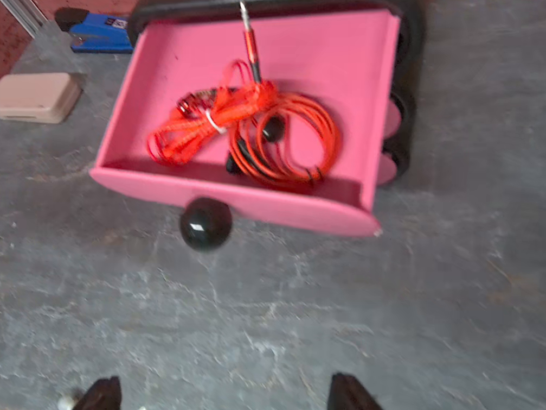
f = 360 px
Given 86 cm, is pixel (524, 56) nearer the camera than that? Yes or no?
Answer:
yes
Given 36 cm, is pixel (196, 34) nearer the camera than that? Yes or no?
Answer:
yes
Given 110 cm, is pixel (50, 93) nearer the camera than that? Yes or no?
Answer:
yes
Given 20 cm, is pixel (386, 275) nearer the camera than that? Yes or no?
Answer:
no
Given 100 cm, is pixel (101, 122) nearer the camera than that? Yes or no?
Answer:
yes
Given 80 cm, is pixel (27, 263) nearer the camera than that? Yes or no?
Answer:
yes
